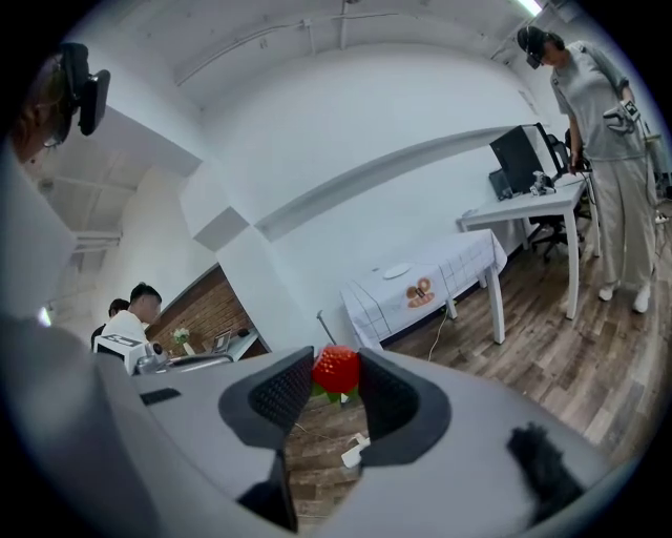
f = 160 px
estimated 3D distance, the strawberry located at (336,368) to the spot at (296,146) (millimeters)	1379
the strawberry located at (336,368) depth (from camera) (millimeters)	91
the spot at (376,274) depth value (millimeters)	928
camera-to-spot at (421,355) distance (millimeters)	1022
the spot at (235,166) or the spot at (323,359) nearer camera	spot at (323,359)
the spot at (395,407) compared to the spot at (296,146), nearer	spot at (395,407)
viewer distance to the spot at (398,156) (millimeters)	1108
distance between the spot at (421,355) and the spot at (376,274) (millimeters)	743
